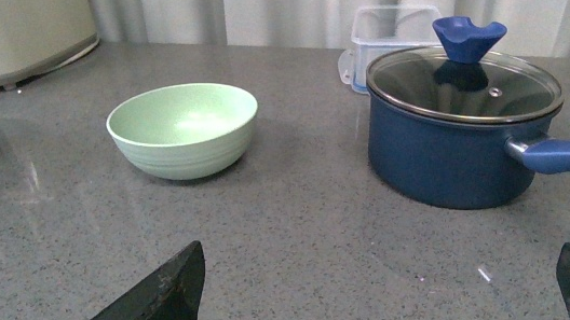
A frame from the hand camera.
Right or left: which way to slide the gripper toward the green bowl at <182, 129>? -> Left.
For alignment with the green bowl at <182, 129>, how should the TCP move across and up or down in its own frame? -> Left by 17.3 centimetres; down by 13.3 centimetres.
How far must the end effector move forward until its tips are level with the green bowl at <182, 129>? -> 33.3 centimetres.
